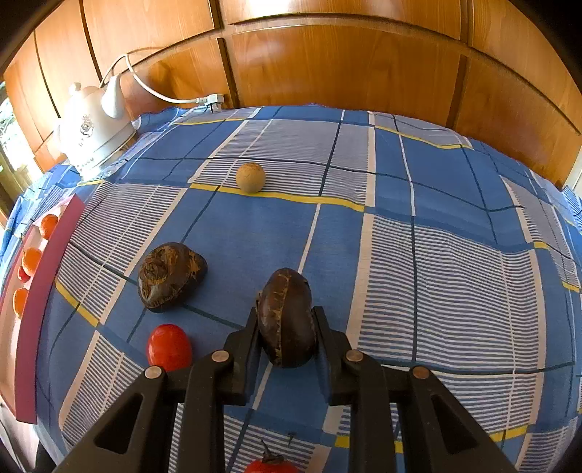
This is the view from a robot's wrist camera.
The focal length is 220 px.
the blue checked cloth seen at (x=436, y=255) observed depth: 5.3in.
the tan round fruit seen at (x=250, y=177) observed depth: 6.8in.
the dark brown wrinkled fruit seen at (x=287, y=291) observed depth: 3.7in.
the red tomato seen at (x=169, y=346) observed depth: 3.8in.
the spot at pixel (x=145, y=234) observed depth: 6.7in.
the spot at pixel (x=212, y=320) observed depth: 4.9in.
